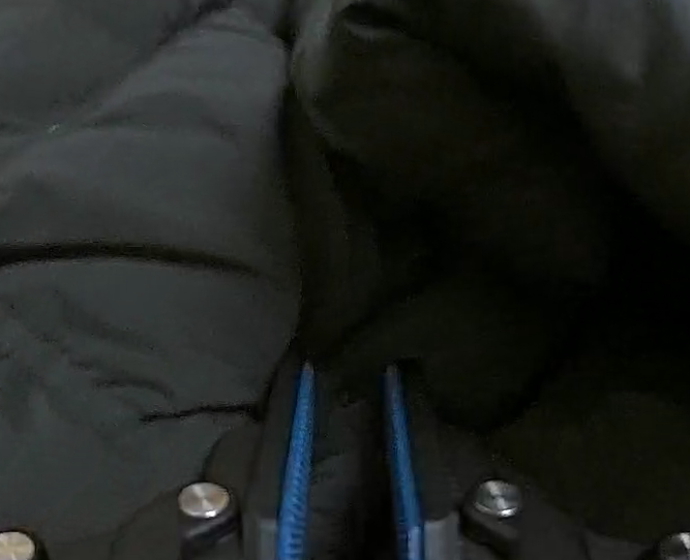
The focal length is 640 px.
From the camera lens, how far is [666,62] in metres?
0.09

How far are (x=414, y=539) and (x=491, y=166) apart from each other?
0.219 feet

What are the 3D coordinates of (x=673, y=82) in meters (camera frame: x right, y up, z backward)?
(0.051, 0.029, -0.085)

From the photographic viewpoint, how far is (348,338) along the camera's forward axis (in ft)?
0.43

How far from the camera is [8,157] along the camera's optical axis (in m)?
0.11

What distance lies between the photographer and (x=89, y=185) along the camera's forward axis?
110mm

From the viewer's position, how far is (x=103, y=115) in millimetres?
120

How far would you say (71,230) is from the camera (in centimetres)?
10.6

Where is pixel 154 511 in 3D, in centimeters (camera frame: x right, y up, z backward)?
(-2.5, -3.1, -7.7)

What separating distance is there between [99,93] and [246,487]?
3.50 inches

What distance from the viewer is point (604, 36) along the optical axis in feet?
0.29

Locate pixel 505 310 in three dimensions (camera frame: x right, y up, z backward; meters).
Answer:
(0.033, -0.007, -0.130)

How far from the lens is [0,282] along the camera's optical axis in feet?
0.33

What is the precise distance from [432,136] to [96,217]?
0.207 ft

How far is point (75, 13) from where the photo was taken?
0.13 m

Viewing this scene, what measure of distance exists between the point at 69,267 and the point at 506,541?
8.3 cm
